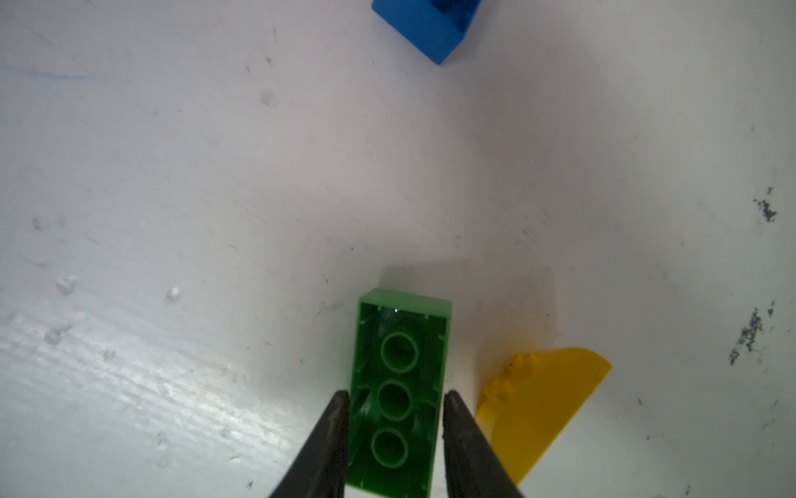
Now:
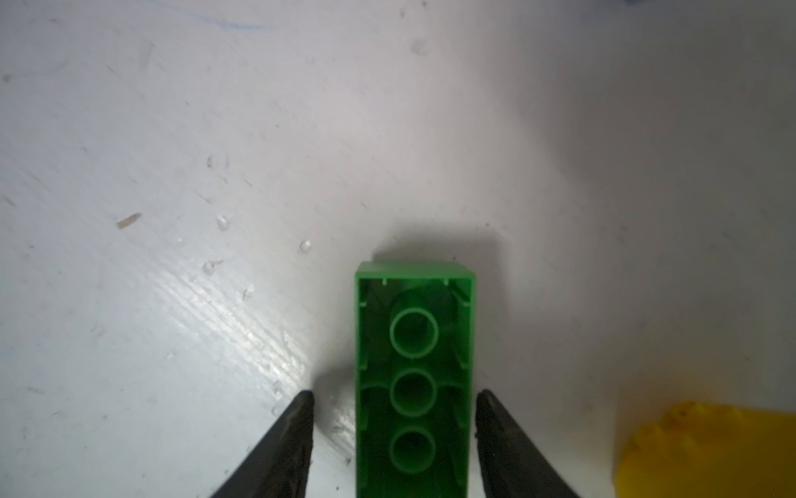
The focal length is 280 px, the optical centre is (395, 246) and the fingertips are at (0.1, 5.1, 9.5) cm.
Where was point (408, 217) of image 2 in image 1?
[279, 251]
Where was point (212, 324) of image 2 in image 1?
[66, 396]
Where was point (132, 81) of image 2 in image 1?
out of view
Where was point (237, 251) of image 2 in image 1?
[89, 313]
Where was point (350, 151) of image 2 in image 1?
[211, 198]
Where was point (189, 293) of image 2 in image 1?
[30, 369]
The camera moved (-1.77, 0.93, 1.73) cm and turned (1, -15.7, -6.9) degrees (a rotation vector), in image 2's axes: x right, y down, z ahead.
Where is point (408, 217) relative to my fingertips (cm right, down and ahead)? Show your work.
Match in image 1: (279, 251)
Lens distortion: small
With the camera's turn undone = (279, 251) rotated by (-1, 15.7, 6.9) degrees = (361, 247)
Disparity in x = 361 − 408 = -47 px
Pixels from centre = 361 − 395 = -34 px
Depth = (focal length × move right − pixels from centre × move ahead) / disparity = (280 × (-1.77) − (-34) × 1.73) / (-47) = (-495.6 − (-58.82)) / (-47) = -436.78 / (-47) = 9.3 cm
Right of the camera = (x − centre x) × depth / focal length = (408 − 395) × 9.3 / 280 = 0.4 cm
Down from the camera = (y − centre y) × depth / focal length = (217 − 246) × 9.3 / 280 = -1.0 cm
From the fingertips = (right, down, depth) − fingertips = (0.4, -1.0, 9.3) − (0.1, 5.1, 9.5) = (0.3, -6.1, -0.2) cm
Between the fingers? no
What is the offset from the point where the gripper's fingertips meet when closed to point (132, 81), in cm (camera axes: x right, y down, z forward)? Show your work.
Match in image 1: out of view, so can't triangulate
Estimated depth ≈ 8.5 cm
Right of the camera ≈ -8.0 cm
Down from the camera ≈ -4.6 cm
From the fingertips = (right, down, depth) − fingertips = (-8.0, -4.6, 8.5) − (0.1, 5.1, 9.5) = (-8.1, -9.7, -1.0) cm
Between the fingers? no
